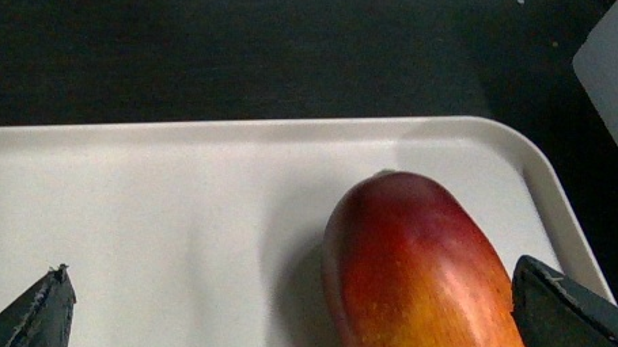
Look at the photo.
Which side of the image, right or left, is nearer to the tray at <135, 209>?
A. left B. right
A. left

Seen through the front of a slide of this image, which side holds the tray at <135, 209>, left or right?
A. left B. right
A. left

